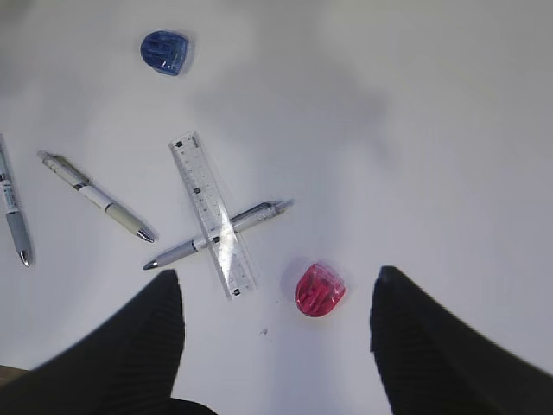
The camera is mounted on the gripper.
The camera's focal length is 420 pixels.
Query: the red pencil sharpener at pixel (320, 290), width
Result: 3.7 cm.
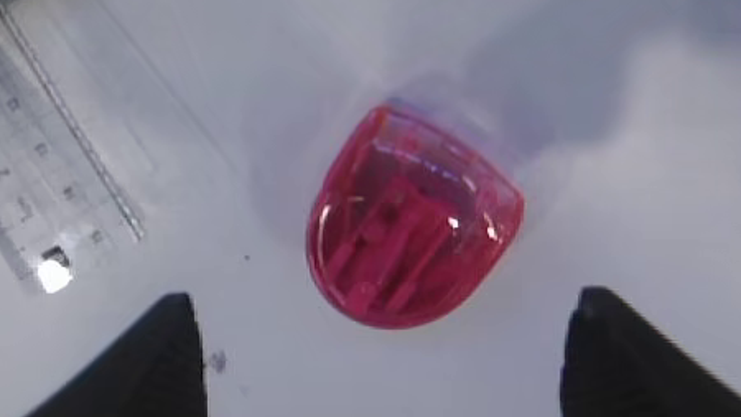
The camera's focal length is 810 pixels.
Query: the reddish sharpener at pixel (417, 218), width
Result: 3.6 cm.
